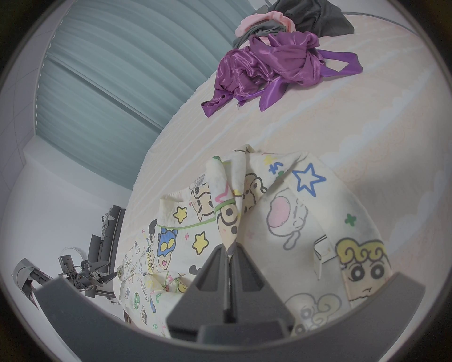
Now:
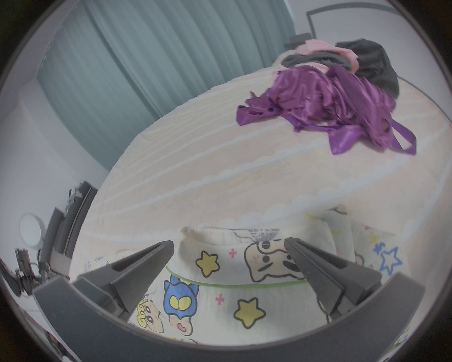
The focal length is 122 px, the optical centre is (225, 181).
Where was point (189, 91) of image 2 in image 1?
[179, 99]
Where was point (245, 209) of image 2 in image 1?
[203, 172]
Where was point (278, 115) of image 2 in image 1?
[232, 97]
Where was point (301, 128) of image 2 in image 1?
[244, 101]
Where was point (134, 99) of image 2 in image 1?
[134, 122]
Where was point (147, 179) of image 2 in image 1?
[157, 180]
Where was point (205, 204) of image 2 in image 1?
[185, 179]
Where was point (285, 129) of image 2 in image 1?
[233, 107]
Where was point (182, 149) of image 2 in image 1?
[175, 150]
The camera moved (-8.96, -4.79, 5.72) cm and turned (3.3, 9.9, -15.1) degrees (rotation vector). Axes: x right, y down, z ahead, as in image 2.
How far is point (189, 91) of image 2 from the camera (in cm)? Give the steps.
In image 1: (179, 99)
Lens distortion: too large to triangulate
Depth ≈ 108.3 cm
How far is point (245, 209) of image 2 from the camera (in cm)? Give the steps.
In image 1: (203, 172)
Lens distortion: small
Without the rotation = (203, 172) rotated by (-3.3, -9.9, 15.1) degrees = (183, 170)
Shift in x = 183 − 245 = -62 px
Pixels from centre = 183 − 225 = -42 px
Depth = (focal length × move right − pixels from centre × move ahead) / shift = (122 × (-8.96) − (-42) × 5.72) / (-62) = (-1093.12 − (-240.24)) / (-62) = -852.88 / (-62) = 13.8 cm
